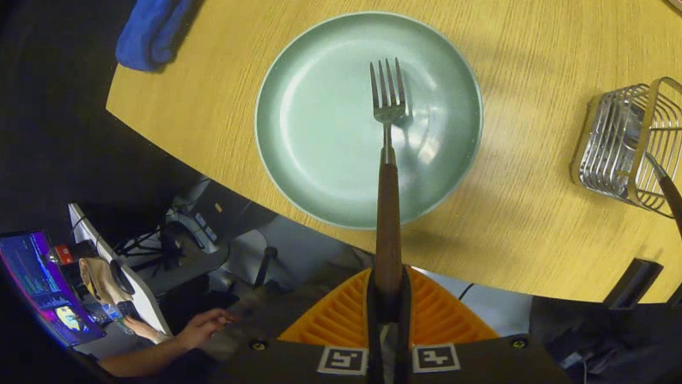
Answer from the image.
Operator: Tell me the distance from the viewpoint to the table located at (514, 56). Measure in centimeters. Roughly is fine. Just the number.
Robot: 20
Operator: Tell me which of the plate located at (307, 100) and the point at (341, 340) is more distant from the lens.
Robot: plate located at (307, 100)
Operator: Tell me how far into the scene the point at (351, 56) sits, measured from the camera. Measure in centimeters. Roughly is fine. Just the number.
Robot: 24
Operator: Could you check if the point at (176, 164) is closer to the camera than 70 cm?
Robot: no
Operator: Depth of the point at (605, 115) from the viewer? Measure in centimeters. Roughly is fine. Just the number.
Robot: 15
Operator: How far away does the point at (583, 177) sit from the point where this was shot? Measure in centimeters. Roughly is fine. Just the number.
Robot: 18
